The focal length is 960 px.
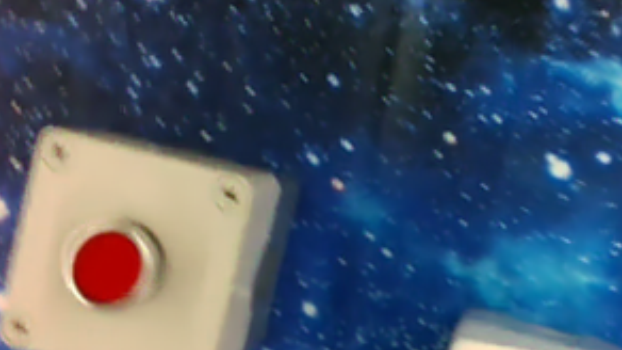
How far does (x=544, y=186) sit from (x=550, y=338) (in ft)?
0.21

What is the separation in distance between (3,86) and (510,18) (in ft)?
0.72

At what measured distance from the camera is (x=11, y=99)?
17.01 inches

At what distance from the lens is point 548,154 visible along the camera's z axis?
0.39m

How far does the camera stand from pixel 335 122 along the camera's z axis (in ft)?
1.33

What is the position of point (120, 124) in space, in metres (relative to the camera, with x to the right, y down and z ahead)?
(-0.080, -0.022, 0.424)

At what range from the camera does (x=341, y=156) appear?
40.6cm

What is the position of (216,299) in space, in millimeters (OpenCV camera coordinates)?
(-31, 42, 333)

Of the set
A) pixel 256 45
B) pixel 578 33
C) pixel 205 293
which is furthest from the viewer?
pixel 256 45

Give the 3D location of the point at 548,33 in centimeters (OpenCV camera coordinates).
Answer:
(9.8, -5.9, 38.8)

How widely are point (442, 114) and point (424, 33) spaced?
0.04 metres

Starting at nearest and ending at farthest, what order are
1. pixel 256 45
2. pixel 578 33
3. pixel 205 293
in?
1. pixel 205 293
2. pixel 578 33
3. pixel 256 45

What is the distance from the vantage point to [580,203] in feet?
1.27

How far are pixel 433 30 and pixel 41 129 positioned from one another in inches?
6.79

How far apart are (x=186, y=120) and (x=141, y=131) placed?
2.0cm

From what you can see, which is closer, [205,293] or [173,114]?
[205,293]

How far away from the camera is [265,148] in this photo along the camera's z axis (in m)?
0.41

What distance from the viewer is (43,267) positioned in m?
0.34

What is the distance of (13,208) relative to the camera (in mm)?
433

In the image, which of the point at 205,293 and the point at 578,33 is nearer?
the point at 205,293

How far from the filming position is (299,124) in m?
0.41

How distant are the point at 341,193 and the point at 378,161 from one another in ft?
0.07
